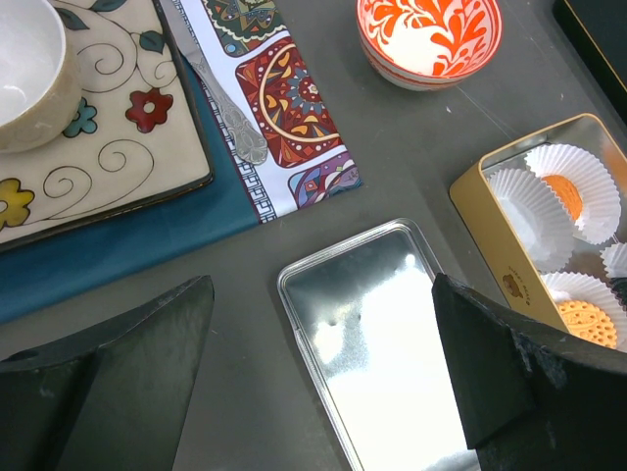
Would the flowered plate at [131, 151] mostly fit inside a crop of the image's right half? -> no
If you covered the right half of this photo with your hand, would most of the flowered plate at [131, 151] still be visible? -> yes
